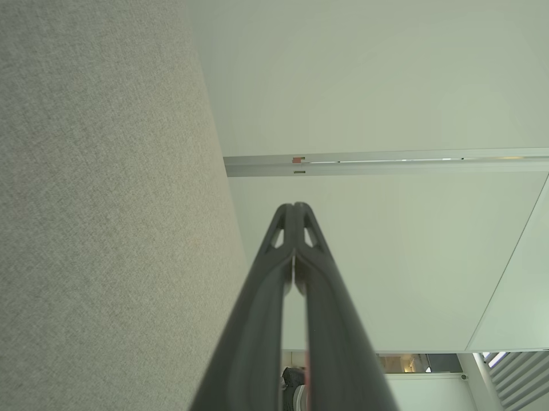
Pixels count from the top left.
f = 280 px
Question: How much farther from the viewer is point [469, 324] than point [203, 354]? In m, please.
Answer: 0.802

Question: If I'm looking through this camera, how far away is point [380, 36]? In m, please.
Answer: 0.600

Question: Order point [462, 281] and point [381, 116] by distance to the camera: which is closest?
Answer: point [381, 116]

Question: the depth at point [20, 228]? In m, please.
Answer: 0.144

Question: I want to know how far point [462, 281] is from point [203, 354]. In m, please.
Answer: 1.038

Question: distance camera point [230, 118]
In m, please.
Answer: 0.750

